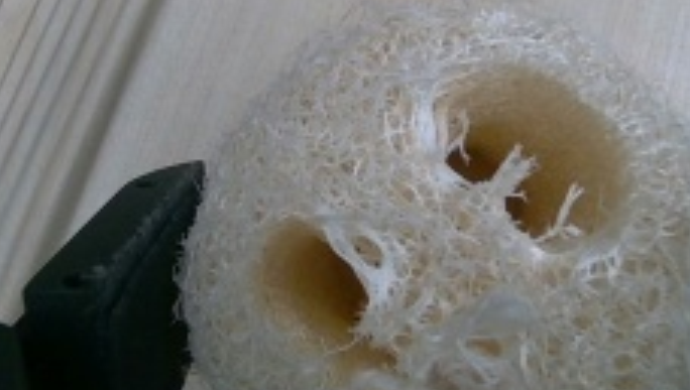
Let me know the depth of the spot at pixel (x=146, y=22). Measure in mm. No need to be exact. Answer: 158
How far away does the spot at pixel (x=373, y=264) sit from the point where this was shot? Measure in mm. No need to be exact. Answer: 71
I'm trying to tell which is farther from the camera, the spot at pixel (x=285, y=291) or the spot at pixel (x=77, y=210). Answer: spot at pixel (x=77, y=210)
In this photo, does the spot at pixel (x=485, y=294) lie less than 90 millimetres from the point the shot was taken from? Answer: yes
